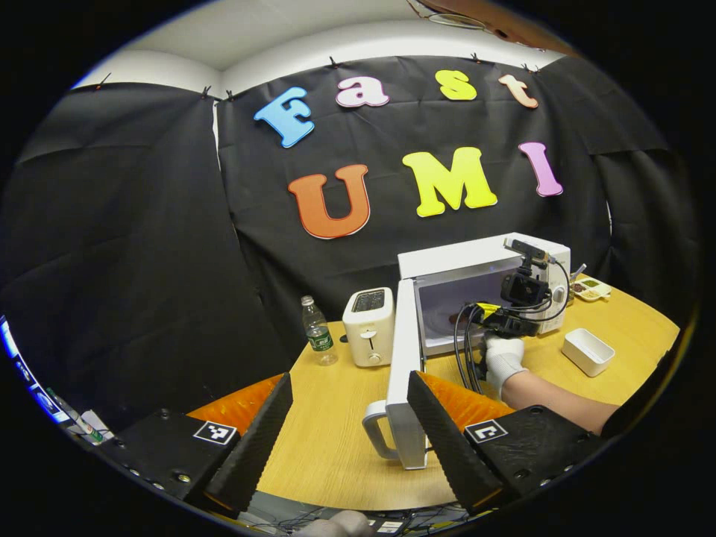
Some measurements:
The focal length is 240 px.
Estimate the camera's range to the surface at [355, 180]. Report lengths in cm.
82 cm.
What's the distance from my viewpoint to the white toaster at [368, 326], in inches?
20 in.
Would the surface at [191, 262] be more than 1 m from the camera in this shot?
No.
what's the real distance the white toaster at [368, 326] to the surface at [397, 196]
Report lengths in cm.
56 cm.
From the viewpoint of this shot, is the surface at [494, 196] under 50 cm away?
No.
